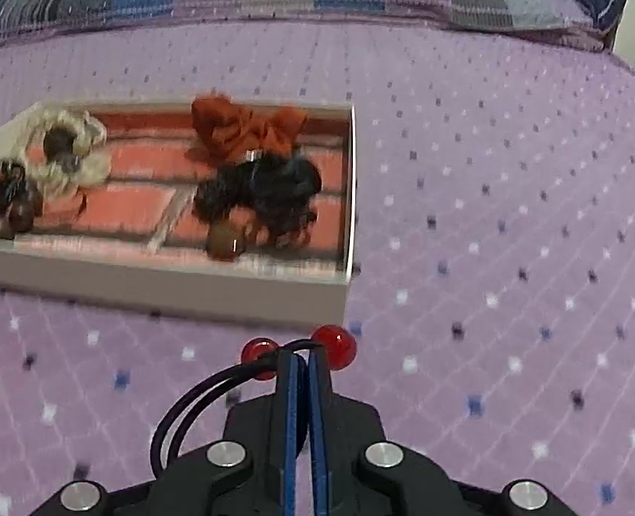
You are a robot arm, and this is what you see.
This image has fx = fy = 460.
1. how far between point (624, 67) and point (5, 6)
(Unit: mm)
1656 mm.
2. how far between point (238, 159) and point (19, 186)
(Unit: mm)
170 mm.
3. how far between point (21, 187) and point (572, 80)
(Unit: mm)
832 mm.
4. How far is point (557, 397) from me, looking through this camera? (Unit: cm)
19.2 cm.
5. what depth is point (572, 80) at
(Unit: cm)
69.7 cm.
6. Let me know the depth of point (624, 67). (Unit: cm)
89.5 cm.
